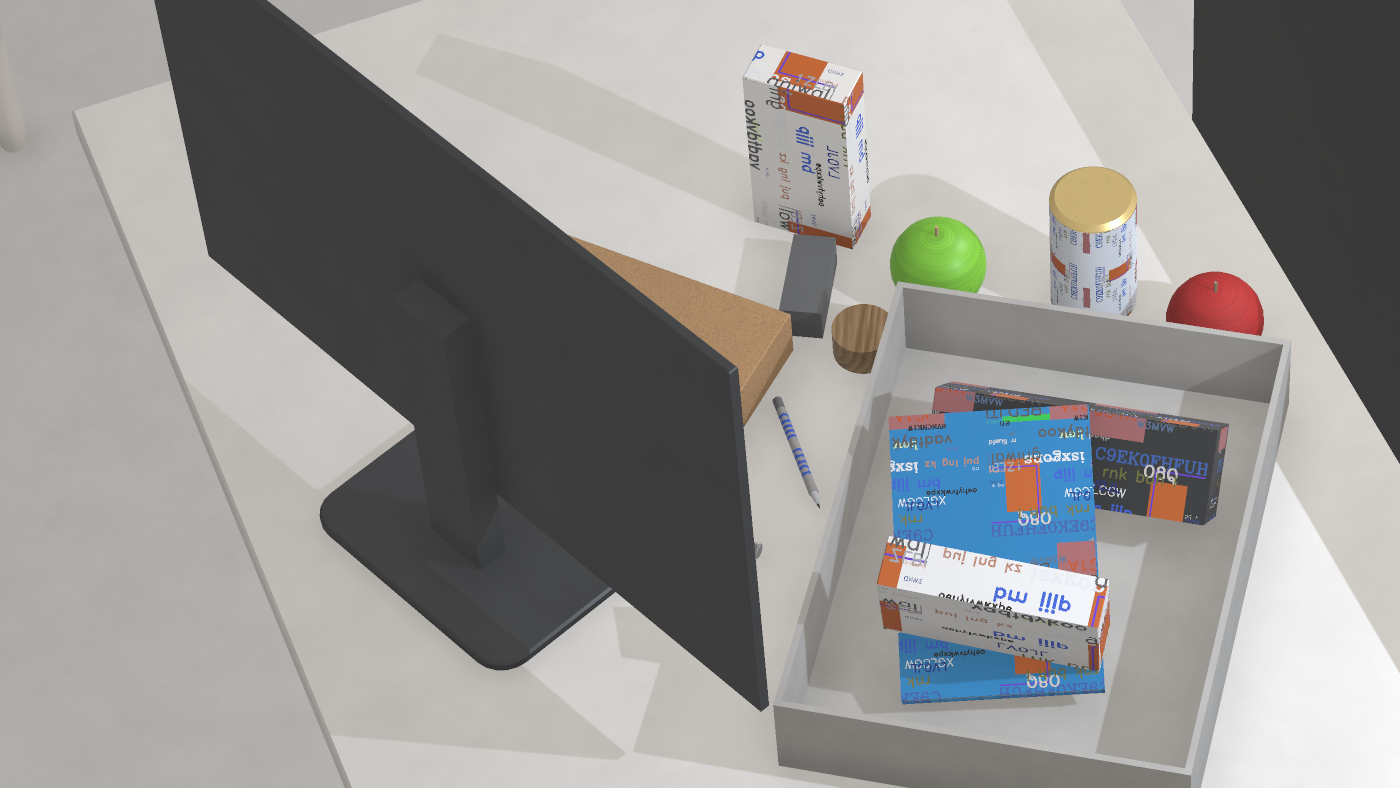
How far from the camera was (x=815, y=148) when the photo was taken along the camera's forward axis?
3.923 metres

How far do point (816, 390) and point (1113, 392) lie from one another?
0.740ft

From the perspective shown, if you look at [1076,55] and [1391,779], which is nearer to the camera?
[1391,779]

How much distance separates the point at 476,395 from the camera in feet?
12.059

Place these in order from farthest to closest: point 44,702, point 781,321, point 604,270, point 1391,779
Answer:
point 44,702, point 781,321, point 1391,779, point 604,270

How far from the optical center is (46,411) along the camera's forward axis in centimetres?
482.3

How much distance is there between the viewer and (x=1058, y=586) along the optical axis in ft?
11.856

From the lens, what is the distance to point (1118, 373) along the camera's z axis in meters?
3.891

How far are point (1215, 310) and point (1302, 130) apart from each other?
0.578m

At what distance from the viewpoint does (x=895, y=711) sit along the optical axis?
371.8cm

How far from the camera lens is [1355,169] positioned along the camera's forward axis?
4290 millimetres

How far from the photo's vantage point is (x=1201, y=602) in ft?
12.341

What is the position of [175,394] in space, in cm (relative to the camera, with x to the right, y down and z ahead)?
(-49.3, 0.0, 482.6)

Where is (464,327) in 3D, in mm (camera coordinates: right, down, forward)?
(-166, -47, 3615)

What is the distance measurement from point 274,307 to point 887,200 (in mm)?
496

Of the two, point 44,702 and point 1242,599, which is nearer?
point 1242,599

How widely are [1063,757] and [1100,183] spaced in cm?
49.3

